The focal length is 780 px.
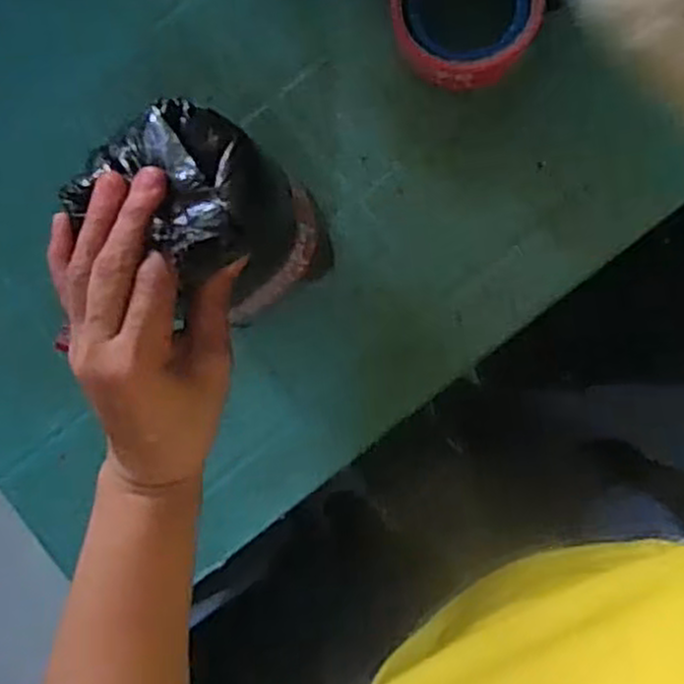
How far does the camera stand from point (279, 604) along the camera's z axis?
3.837 feet

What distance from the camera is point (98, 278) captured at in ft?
1.03

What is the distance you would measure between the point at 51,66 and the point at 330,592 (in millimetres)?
880

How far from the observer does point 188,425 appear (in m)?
0.34

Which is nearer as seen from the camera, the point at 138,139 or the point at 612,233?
the point at 138,139

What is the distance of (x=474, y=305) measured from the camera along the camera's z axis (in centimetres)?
50.7

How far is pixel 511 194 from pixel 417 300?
0.296ft

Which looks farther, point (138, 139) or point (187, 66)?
point (187, 66)

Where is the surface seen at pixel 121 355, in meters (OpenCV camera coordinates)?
(-0.089, 0.004, 0.312)

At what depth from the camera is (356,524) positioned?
1182mm

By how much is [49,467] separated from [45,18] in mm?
303

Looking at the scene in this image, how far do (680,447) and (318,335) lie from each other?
0.25 m

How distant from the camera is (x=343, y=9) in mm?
485

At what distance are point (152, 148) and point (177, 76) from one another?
181 millimetres

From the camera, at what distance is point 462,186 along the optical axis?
501 millimetres

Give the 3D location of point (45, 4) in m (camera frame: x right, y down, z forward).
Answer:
(-0.202, -0.229, 0.488)

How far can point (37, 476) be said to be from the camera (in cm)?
52.7

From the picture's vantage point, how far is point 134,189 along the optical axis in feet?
1.05

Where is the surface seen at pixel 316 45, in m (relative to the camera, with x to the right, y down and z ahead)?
(-0.018, -0.197, 0.492)

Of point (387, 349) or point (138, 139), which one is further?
point (387, 349)

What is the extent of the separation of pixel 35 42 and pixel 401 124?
9.95 inches
